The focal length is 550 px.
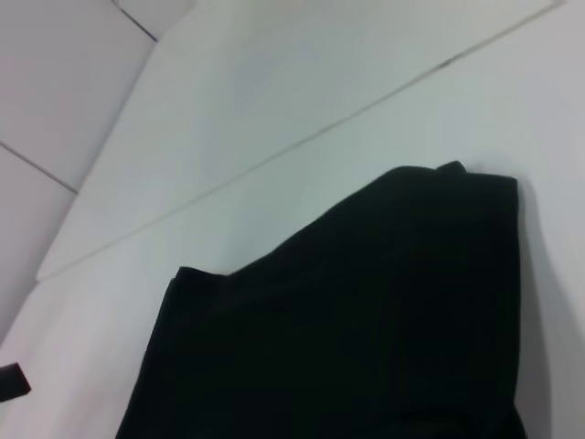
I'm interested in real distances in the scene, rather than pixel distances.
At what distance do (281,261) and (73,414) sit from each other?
0.859 ft

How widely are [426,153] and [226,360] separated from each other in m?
0.178

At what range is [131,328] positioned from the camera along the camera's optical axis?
0.503 m

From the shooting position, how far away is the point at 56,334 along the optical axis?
2.084 feet

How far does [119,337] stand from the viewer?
1.675 ft

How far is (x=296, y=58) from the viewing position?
578 mm

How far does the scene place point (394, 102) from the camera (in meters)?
0.400

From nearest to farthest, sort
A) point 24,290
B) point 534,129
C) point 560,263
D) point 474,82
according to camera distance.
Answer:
point 560,263
point 534,129
point 474,82
point 24,290

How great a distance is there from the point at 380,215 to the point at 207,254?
0.208m

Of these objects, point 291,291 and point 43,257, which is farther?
point 43,257

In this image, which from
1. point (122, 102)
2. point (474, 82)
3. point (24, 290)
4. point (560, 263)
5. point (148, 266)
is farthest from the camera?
point (122, 102)

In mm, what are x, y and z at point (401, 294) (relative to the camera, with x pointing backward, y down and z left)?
(-273, 36, -51)

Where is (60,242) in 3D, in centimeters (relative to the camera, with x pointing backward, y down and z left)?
(-83.9, 3.2, 35.6)

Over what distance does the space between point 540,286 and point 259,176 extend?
0.294 m

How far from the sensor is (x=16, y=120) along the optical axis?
0.891m

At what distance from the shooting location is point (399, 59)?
42.8 cm

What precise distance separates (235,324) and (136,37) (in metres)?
0.898

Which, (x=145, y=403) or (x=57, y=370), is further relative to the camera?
(x=57, y=370)

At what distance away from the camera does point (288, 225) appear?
0.411 metres

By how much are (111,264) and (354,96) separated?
1.161 ft

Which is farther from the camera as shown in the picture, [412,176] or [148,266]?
[148,266]

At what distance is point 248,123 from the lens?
1.889ft

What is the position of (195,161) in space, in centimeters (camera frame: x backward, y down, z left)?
(-62.5, -6.8, 11.6)
